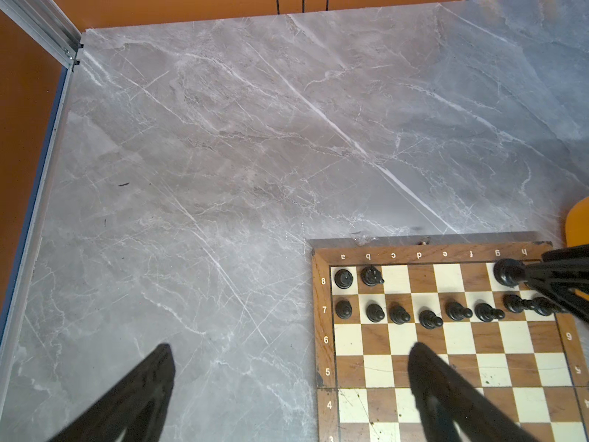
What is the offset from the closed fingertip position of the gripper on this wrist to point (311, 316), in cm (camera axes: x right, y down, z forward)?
(1.9, 4.3, 16.4)

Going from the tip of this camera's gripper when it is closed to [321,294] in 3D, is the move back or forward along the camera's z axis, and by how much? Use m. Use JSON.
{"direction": "forward", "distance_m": 0.154}

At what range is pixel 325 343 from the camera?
239 millimetres

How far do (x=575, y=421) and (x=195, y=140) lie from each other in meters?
0.455

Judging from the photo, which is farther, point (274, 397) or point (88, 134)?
point (88, 134)

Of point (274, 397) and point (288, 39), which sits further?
point (288, 39)

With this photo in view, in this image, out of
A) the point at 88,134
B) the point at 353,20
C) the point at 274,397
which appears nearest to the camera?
the point at 274,397

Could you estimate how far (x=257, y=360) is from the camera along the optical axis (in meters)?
0.253

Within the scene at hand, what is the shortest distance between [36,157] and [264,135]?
1.141ft

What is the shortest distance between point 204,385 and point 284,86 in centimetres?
33.8

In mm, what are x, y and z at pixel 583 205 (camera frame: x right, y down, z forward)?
(288, -14, 249)

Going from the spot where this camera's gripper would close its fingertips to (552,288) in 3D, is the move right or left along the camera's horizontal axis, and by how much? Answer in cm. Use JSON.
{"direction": "right", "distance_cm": 15.7}

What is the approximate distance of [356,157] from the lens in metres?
0.298

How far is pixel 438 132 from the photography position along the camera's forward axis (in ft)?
0.985

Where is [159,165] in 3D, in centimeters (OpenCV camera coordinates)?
(-16.9, -6.4, 30.8)

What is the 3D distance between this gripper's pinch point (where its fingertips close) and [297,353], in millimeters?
174

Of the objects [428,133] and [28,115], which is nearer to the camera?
[428,133]

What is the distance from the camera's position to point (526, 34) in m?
0.327

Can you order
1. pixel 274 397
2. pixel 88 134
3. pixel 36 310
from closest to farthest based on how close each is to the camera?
1. pixel 274 397
2. pixel 36 310
3. pixel 88 134

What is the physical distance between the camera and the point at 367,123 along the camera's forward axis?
1.008 feet

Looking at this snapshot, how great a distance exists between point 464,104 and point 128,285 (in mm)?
446

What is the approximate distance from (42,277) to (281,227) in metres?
0.279

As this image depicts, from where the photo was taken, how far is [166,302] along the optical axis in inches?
10.63

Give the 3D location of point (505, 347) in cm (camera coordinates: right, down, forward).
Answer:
(19.3, 10.8, 23.0)

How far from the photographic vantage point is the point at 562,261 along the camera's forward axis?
143 mm

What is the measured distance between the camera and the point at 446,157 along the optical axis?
29.3 centimetres

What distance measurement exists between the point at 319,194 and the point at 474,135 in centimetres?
19.8
